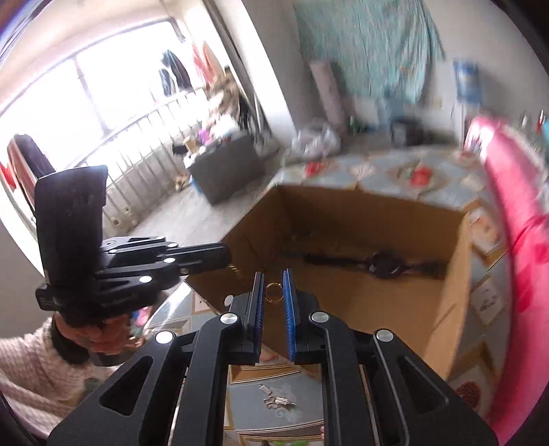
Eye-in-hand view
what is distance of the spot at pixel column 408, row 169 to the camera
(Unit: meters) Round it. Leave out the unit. 0.44
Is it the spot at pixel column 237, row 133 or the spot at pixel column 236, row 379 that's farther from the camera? spot at pixel column 237, row 133
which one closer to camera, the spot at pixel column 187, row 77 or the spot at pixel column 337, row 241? spot at pixel column 337, row 241
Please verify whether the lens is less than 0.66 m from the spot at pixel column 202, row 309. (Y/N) Y.
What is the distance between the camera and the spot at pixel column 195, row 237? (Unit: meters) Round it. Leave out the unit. 1.45
